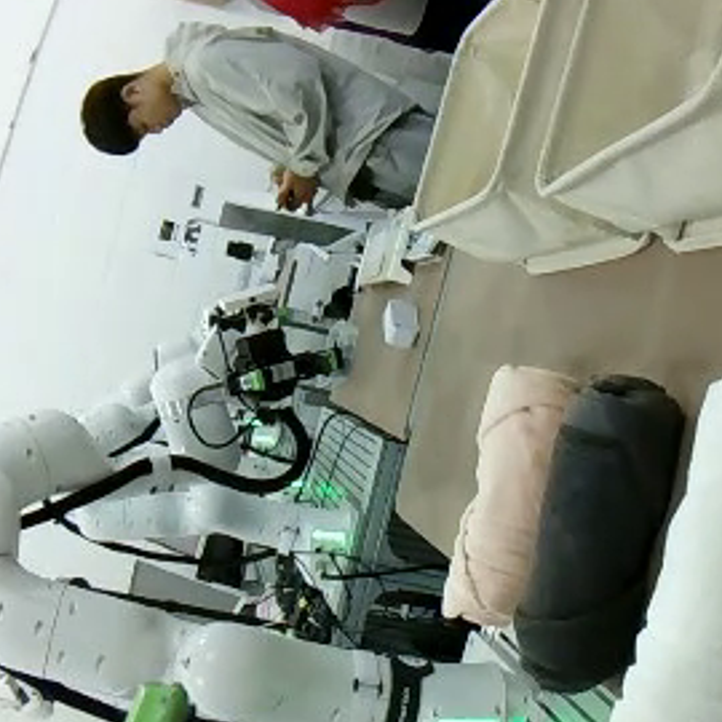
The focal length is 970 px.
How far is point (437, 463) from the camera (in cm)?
114.8
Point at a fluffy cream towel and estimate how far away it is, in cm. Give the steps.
Pixel: (530, 399)
Endpoints: (471, 619), (539, 369)
Apparent span = sqrt((539 - 471)^2 + (619 - 369)^2) = 259 px
Actual span ≈ 20.7 cm
Distance = focal length * actual span / apparent span = 970 * 20.7 / 259 = 77.5 cm
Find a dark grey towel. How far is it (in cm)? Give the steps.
Pixel: (621, 439)
Endpoints: (563, 688), (634, 378)
Apparent span = sqrt((634 - 563)^2 + (688 - 378)^2) = 318 px
Actual span ≈ 20.6 cm
Distance = focal length * actual span / apparent span = 970 * 20.6 / 318 = 62.8 cm
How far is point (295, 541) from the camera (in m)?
2.19
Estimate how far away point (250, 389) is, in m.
1.21
